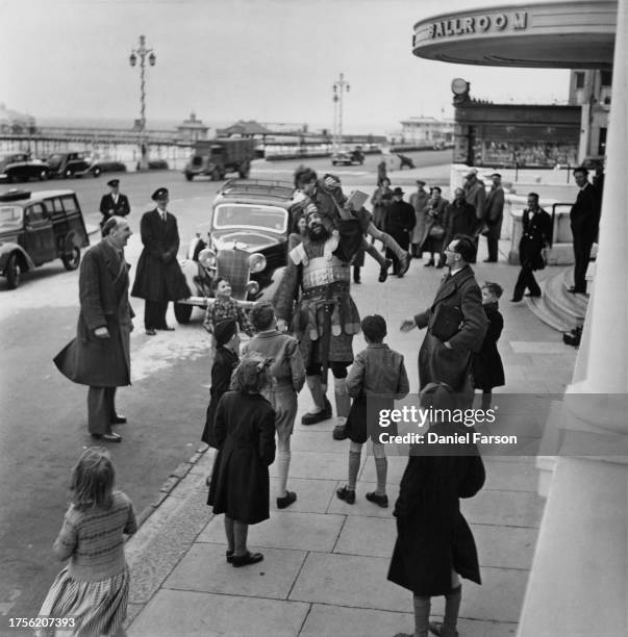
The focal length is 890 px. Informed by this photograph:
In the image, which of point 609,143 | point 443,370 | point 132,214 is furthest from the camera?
point 132,214

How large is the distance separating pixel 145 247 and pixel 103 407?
475 centimetres

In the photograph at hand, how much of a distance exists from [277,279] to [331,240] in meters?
5.14

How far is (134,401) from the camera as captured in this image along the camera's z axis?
9.93 m

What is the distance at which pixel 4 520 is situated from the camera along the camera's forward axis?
6.84 metres

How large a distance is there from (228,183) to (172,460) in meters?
7.96

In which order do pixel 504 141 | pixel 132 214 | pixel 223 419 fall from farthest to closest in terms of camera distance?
pixel 504 141, pixel 132 214, pixel 223 419

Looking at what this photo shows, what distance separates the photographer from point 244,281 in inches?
506

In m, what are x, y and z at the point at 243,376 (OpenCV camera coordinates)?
(-0.44, 0.36, 5.61)

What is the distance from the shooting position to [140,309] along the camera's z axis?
48.1 ft

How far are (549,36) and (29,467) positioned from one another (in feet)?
35.7

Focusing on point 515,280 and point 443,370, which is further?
point 515,280

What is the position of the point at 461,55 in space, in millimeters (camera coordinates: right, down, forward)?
(3235, -5753, 19578)

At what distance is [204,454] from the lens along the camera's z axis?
8.27m

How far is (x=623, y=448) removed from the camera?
441cm

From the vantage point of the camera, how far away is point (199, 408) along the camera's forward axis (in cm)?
973

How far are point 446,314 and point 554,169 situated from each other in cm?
2923

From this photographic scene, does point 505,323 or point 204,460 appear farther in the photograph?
point 505,323

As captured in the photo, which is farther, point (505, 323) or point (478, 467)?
point (505, 323)

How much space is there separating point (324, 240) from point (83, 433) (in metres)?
3.07

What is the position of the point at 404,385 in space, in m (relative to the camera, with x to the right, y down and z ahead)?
(0.66, 0.49, 6.51)

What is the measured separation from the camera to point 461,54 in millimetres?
19297

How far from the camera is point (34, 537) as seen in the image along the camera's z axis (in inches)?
259
